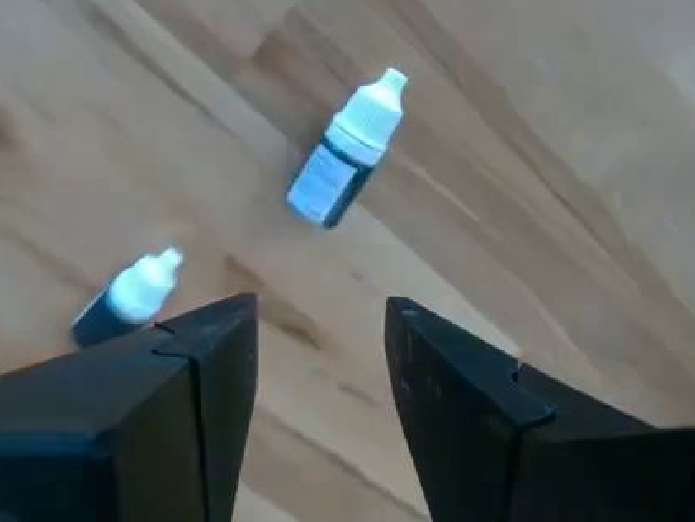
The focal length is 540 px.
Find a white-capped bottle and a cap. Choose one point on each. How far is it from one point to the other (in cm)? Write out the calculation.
White-capped bottle: pixel (350, 151), depth ≈ 14.8 cm
Cap: pixel (141, 288), depth ≈ 17.3 cm
Offset in the image plane ≈ 7.6 cm
Depth offset = 17.3 - 14.8 = 2.5 cm
Total distance = sqrt(offset in the image plane^2 + depth offset^2) = sqrt(7.6^2 + 2.5^2) = 8.0 cm
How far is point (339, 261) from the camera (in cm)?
18.2
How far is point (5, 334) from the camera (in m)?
0.204
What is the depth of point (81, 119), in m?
0.165
